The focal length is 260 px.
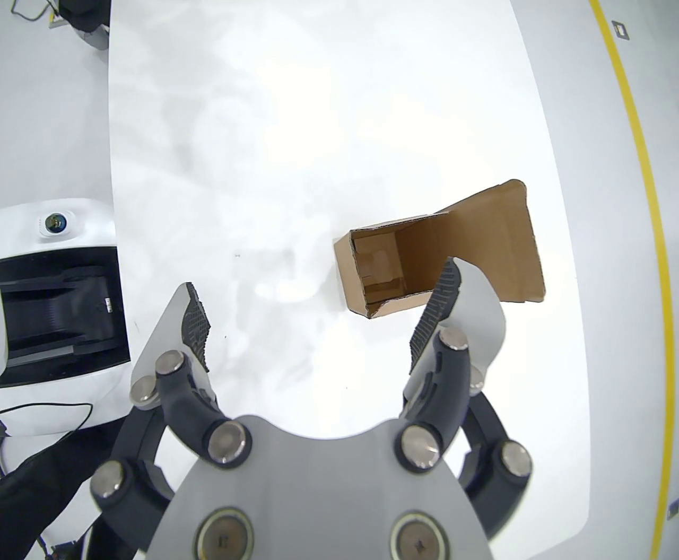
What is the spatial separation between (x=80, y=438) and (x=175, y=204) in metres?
0.721

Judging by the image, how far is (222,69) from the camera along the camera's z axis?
0.305 metres

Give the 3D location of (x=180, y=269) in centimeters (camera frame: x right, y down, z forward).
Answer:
(-16.7, -0.6, 29.3)

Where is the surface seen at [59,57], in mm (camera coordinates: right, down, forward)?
(-958, -793, 810)

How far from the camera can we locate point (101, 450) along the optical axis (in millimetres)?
626

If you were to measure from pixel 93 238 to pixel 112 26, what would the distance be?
0.467 metres

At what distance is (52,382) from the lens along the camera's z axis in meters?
0.549

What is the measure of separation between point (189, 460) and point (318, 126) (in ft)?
1.392

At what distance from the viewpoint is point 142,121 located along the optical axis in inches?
11.47

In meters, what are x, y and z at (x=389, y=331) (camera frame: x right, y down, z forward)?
(0.077, 0.071, 0.316)

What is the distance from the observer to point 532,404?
330 mm

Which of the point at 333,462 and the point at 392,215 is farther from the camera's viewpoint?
the point at 392,215

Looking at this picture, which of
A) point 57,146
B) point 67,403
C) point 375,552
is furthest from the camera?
point 57,146

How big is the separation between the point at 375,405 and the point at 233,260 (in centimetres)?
24.4

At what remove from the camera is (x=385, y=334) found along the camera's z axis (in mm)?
315

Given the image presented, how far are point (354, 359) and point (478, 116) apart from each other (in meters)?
0.379

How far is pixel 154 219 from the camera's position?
0.291m

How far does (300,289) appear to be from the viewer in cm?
30.7

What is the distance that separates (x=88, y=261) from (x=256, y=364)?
604mm

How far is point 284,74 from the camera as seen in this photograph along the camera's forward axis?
31.5 centimetres

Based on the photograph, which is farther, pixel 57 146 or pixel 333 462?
pixel 57 146

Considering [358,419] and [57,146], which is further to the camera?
[57,146]

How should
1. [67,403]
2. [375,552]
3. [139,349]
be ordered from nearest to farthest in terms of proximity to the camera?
[375,552]
[139,349]
[67,403]
